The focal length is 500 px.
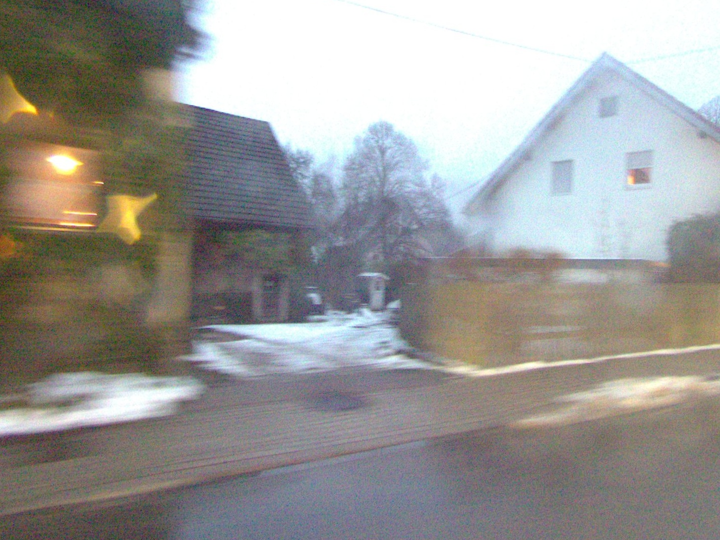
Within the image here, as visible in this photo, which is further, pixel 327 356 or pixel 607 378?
pixel 327 356

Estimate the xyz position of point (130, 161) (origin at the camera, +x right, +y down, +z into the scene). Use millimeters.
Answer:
(-2924, -1340, 6569)

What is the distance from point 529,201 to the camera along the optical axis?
20.2m

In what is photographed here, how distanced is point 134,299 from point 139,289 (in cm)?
14

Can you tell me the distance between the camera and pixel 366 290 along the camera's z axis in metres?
29.3

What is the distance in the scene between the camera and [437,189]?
1759 inches

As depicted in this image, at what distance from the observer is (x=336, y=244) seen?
1077 inches

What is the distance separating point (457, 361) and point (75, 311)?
5056 mm

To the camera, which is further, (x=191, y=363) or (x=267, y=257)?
(x=267, y=257)

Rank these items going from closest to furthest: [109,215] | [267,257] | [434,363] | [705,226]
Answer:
[109,215] < [434,363] < [705,226] < [267,257]

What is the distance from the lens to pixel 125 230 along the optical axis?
21.5 feet

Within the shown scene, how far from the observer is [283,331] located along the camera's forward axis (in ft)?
50.3

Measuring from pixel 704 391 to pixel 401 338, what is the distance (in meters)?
5.15

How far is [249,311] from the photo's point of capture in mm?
19574

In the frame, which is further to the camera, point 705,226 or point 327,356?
point 705,226

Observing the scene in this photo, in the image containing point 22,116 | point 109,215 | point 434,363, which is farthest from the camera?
point 434,363

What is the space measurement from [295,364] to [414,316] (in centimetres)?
242

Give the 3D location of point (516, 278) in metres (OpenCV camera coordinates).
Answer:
(2.33, 0.13, 7.27)

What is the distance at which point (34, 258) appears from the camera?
232 inches

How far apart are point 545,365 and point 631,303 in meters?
2.51

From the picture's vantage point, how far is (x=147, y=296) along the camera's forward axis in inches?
265

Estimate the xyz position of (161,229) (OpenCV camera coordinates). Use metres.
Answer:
(-2.65, -0.52, 6.82)

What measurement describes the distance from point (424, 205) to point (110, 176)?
3516 centimetres
